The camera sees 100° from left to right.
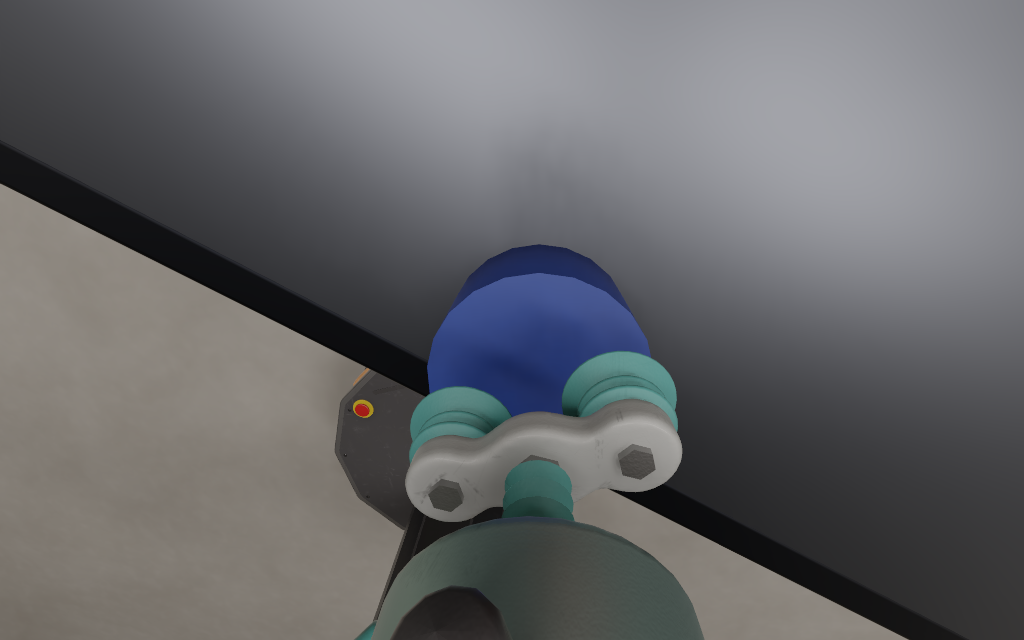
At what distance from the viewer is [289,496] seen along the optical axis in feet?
4.759

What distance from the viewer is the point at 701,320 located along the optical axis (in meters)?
0.213

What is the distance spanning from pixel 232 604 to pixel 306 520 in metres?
0.592

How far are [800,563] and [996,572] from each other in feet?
0.374

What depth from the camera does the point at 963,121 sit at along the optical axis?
174mm

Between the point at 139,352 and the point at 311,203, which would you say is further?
the point at 139,352

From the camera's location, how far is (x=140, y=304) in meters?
1.214

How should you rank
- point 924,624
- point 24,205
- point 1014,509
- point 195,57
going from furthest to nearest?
point 24,205 > point 924,624 > point 1014,509 > point 195,57

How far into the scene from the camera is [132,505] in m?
1.510

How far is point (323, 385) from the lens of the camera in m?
1.278

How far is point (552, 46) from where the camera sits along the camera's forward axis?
173 mm

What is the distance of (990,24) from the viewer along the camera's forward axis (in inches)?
6.39

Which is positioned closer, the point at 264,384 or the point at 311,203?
the point at 311,203

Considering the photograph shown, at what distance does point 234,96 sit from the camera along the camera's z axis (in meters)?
0.187

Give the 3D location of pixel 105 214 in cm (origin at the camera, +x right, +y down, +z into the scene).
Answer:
(-19.7, -5.1, 21.0)

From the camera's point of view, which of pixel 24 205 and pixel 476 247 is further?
pixel 24 205

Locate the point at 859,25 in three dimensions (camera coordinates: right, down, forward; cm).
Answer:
(13.2, -11.2, 16.5)

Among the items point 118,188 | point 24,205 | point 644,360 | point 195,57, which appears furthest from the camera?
point 24,205

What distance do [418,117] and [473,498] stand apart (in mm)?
155

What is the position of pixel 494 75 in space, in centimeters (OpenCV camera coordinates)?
(-0.7, -10.0, 17.8)

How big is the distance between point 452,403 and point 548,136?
123 mm

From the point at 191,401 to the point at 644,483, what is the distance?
1601 millimetres

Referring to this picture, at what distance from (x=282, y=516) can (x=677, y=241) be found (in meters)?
1.705
